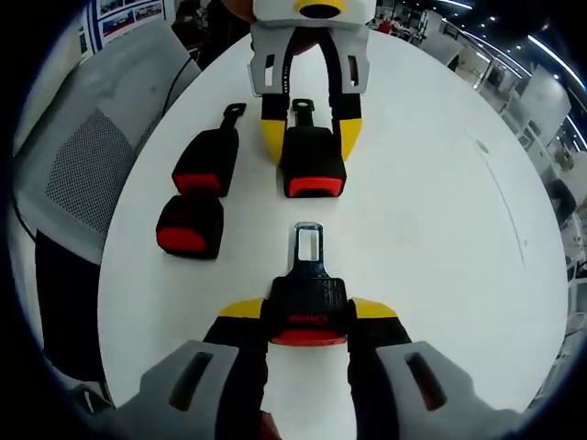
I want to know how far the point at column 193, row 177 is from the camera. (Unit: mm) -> ~136 mm
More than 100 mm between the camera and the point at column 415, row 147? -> Yes
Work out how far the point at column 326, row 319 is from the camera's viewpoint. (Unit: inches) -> ~4.0 in
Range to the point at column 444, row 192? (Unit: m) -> ~0.194 m
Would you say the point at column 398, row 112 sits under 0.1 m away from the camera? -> No
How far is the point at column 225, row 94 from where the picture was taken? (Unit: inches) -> ~10.1 in
